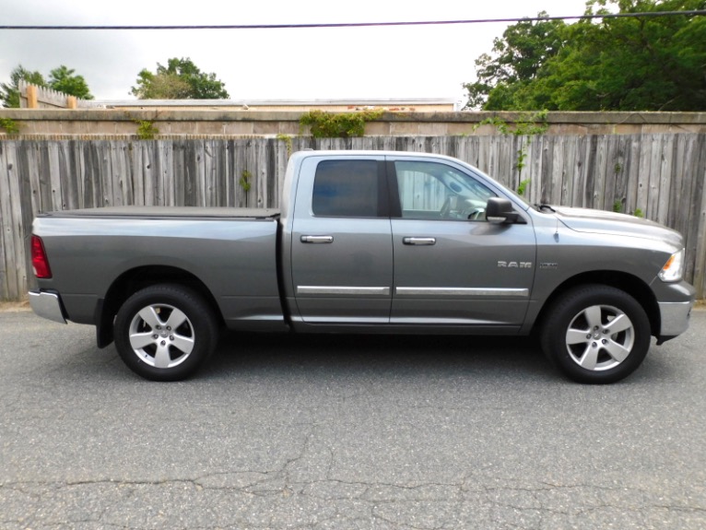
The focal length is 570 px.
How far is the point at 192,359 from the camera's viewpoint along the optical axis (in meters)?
4.68

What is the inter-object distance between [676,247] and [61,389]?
202 inches

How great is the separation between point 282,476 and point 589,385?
2.74 m

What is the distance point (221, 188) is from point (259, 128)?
122 centimetres

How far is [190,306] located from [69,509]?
6.41ft

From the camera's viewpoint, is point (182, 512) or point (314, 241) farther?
point (314, 241)

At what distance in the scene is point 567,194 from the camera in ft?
25.2

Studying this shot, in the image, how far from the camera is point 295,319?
4.80 m

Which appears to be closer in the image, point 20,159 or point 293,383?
point 293,383

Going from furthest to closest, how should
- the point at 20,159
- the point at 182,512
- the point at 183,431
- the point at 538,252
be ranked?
the point at 20,159
the point at 538,252
the point at 183,431
the point at 182,512

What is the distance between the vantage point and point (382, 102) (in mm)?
14391

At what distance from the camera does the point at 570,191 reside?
25.1 ft

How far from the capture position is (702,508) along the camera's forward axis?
9.57 feet

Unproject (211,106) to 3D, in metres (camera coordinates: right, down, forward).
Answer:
(-3.66, -4.10, 14.62)

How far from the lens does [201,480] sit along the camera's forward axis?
3184 mm

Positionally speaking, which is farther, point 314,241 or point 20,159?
point 20,159

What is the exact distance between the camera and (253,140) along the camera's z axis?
7.65 meters

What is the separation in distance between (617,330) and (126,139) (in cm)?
671

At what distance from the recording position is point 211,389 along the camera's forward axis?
4586 mm

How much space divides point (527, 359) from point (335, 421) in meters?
2.25

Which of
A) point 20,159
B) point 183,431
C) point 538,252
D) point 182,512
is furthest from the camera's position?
point 20,159

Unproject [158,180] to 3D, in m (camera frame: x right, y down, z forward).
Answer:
(-2.65, -1.16, 7.71)

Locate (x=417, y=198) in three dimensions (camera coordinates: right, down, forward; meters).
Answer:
(0.56, -0.57, 4.89)
